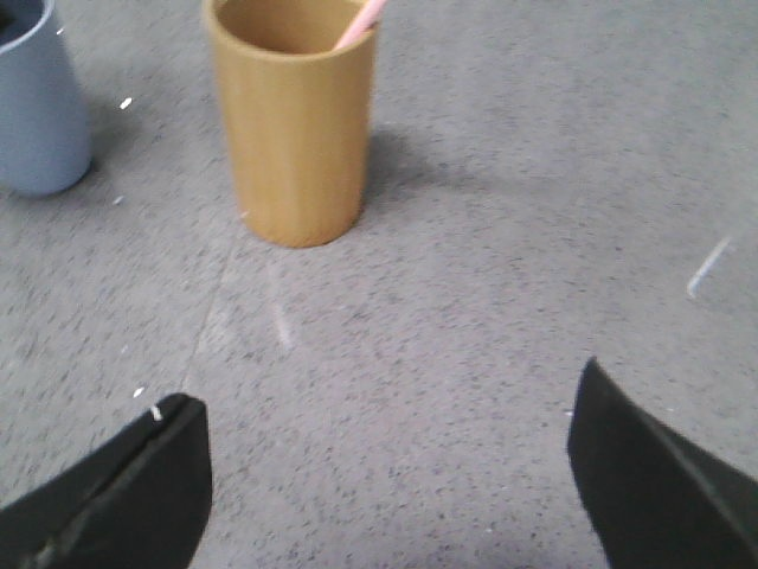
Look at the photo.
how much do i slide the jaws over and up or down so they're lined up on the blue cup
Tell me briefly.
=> I'd say 19.3 centimetres left and 1.9 centimetres up.
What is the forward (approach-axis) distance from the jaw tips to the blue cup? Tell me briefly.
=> Close to 24.1 centimetres.
